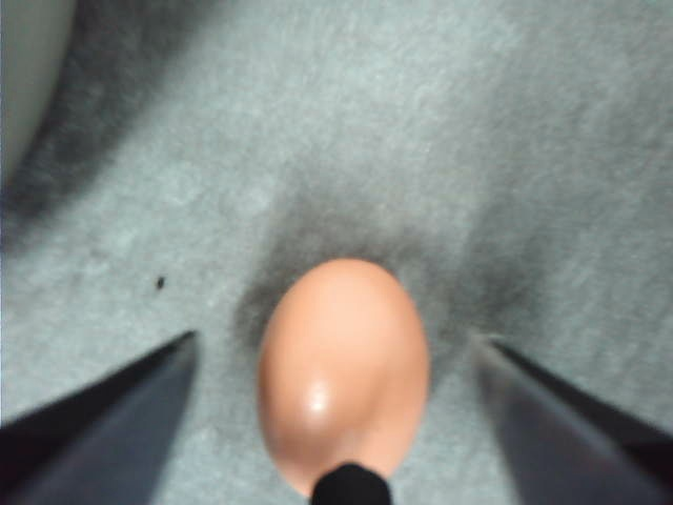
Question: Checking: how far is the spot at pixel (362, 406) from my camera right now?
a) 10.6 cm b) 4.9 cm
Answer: a

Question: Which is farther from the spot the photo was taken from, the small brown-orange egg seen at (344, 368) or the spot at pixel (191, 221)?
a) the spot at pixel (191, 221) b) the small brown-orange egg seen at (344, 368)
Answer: a

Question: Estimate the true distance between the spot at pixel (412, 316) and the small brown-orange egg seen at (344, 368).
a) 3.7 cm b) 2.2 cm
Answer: b

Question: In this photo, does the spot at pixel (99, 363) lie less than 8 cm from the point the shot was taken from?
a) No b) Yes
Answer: a

